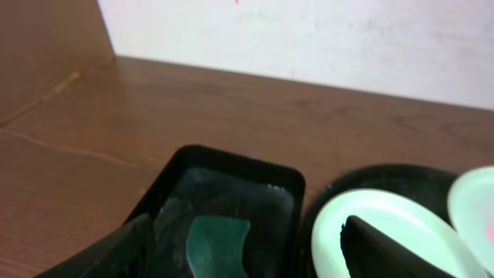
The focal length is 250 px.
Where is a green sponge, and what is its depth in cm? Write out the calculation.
Location: (217, 235)
Endpoints: (186, 246), (242, 246)
Size in the image = 242 − 186 = 56 px
True size ≈ 6.1 cm
Distance from the camera = focal length × true size / size in the image = 250 × 6.1 / 56 = 27.2 cm
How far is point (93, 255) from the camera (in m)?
0.063
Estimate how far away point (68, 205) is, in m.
0.334
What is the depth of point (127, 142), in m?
0.431
